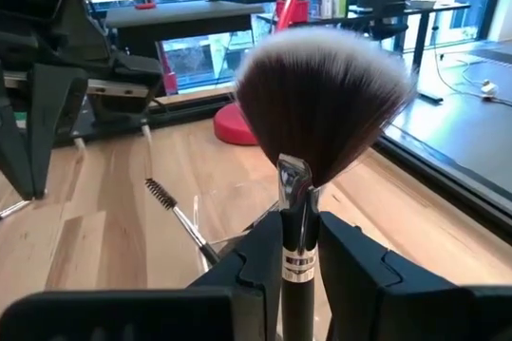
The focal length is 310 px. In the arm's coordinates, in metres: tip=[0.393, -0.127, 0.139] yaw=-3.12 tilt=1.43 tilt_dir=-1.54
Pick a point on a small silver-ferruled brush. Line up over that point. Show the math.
Small silver-ferruled brush: at (198, 237)
Where the gripper would land: (304, 223)
Error right in the image: about -0.064 m
Error up in the image: about 0.062 m (measured parallel to the ground, though from here the point appears below the landing spot)
Image right, in the arm's axes = (cos(yaw), sin(yaw)) = (cos(-3.12), sin(-3.12)) = (-1.000, -0.022)
Image up, in the arm's axes = (-sin(yaw), cos(yaw)) = (0.022, -1.000)
Move = error right * image right + error up * image up = -0.064 * (-1.000, -0.022) + 0.062 * (0.022, -1.000) = (0.065, -0.061) m
New position = tip + move = (0.393, -0.127) + (0.065, -0.061) = (0.458, -0.188) m
Length of the move = sqrt(0.065^2 + (-0.061)^2) = 0.089 m
Lined up before the move (within 0.02 m)? 0.089 >= 0.02, so no
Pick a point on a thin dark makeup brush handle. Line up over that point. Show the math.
Thin dark makeup brush handle: at (297, 293)
Where the gripper would land: (304, 223)
Error right in the image: about -0.004 m
Error up in the image: about -0.014 m
Image right, in the arm's axes = (cos(yaw), sin(yaw)) = (cos(-3.12), sin(-3.12)) = (-1.000, -0.022)
Image up, in the arm's axes = (-sin(yaw), cos(yaw)) = (0.022, -1.000)
Move = error right * image right + error up * image up = -0.004 * (-1.000, -0.022) + (-0.014) * (0.022, -1.000) = (0.004, 0.014) m
New position = tip + move = (0.393, -0.127) + (0.004, 0.014) = (0.397, -0.113) m
Length of the move = sqrt(0.004^2 + 0.014^2) = 0.015 m
Lined up before the move (within 0.02 m)? 0.015 < 0.02, so yes
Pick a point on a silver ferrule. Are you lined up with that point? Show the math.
Silver ferrule: at (183, 218)
Where the gripper would land: (304, 223)
Error right in the image: about -0.073 m
Error up in the image: about 0.069 m
Image right, in the arm's axes = (cos(yaw), sin(yaw)) = (cos(-3.12), sin(-3.12)) = (-1.000, -0.022)
Image up, in the arm's axes = (-sin(yaw), cos(yaw)) = (0.022, -1.000)
Move = error right * image right + error up * image up = -0.073 * (-1.000, -0.022) + 0.069 * (0.022, -1.000) = (0.075, -0.067) m
New position = tip + move = (0.393, -0.127) + (0.075, -0.067) = (0.468, -0.194) m
Length of the move = sqrt(0.075^2 + (-0.067)^2) = 0.101 m
Lined up (within 0.02 m)? 0.101 >= 0.02, so no
